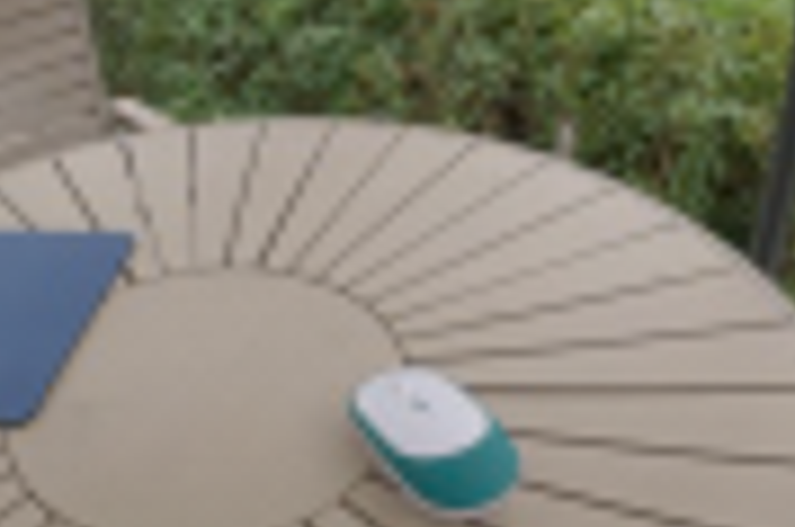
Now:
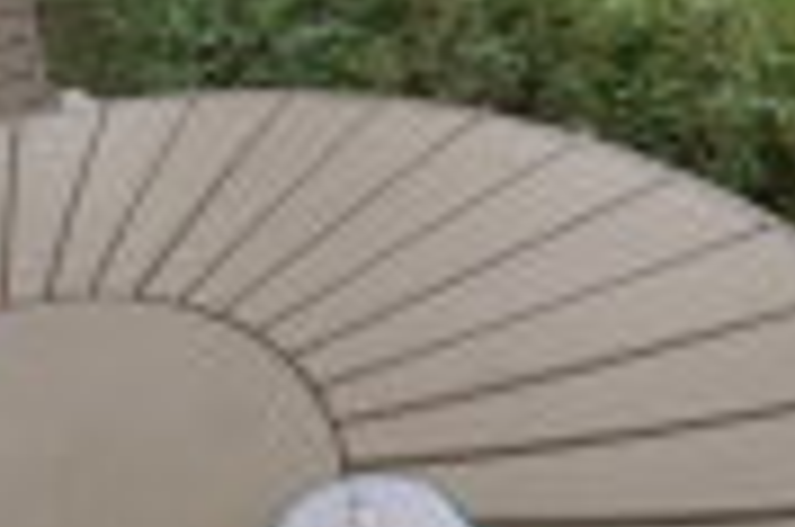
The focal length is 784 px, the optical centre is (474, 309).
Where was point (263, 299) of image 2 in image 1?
[345, 268]
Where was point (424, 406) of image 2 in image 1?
[450, 332]
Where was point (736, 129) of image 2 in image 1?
[699, 131]
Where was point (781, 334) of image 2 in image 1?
[675, 294]
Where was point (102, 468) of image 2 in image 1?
[261, 368]
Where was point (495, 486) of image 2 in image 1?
[492, 374]
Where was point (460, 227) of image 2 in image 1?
[467, 224]
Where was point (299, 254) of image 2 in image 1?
[363, 242]
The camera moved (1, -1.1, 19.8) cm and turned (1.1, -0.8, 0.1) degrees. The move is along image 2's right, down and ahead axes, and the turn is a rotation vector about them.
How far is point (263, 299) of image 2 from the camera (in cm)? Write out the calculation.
Match in image 1: (345, 268)
Lens distortion: small
Corrected for the turn = (345, 268) rotated by (-1.1, 0.8, -0.1) degrees = (356, 283)
Disparity in x = 356 - 263 = 93 px
Pixels from centre = 356 - 474 = -118 px
Depth = (focal length · move right - pixels from centre · move ahead) / disparity = (784 · 1 - (-118) · 19.8) / 93 = (784 - (-2336.4)) / 93 = 3120.4 / 93 = 33.6 cm
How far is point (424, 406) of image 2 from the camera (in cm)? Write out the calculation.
Match in image 1: (450, 332)
Lens distortion: small
Corrected for the turn = (450, 332) rotated by (-1.1, 0.8, -0.1) degrees = (461, 347)
Disparity in y = 347 - 406 = -59 px
Pixels from centre = 347 - 309 = 38 px
Depth = (focal length · move down - pixels from centre · move ahead) / disparity = (784 · (-1.1) - 38 · 19.8) / (-59) = (-862.4 - 752.4) / (-59) = -1614.8 / (-59) = 27.4 cm
